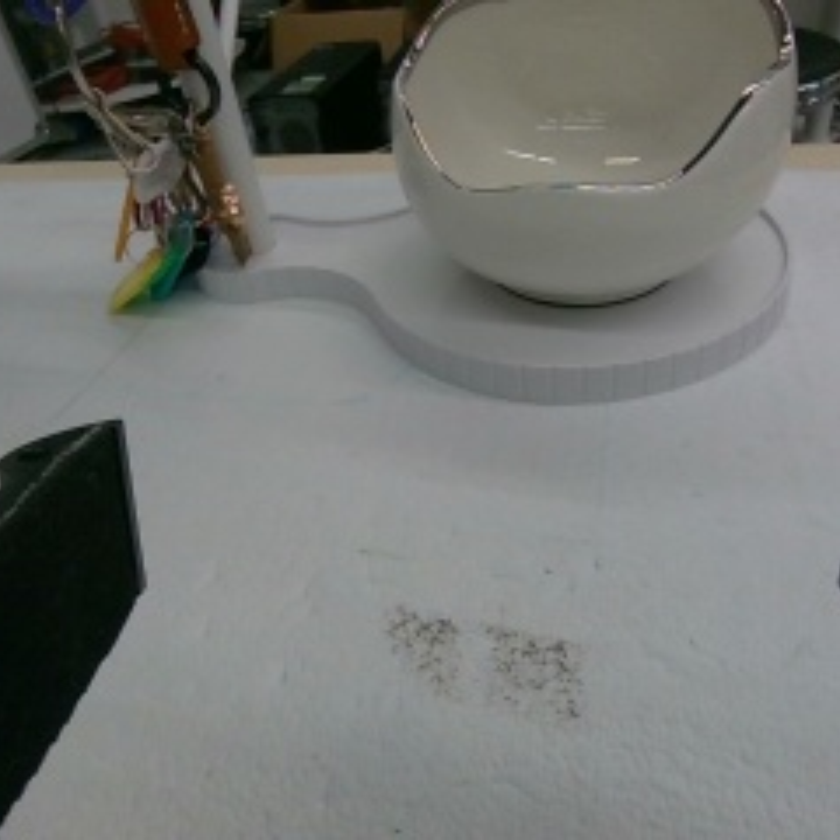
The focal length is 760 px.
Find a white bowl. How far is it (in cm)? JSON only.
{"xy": [593, 113], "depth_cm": 31.1}
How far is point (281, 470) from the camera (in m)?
0.252
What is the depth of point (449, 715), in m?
0.179
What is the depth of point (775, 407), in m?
0.245
